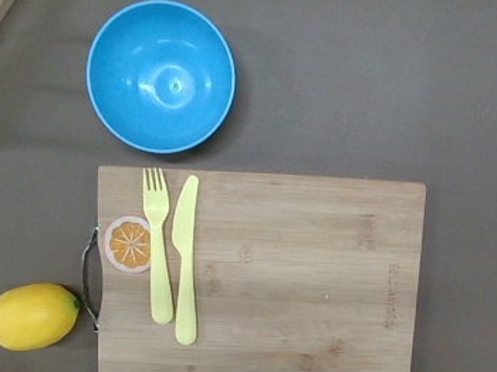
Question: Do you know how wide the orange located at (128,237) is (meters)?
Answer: 0.047 meters.

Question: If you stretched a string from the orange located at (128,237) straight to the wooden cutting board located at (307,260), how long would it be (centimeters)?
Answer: 18.2 centimeters.

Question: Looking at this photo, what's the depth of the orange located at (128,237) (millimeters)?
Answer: 554 millimeters.

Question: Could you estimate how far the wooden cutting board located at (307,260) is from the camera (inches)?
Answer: 22.2 inches.

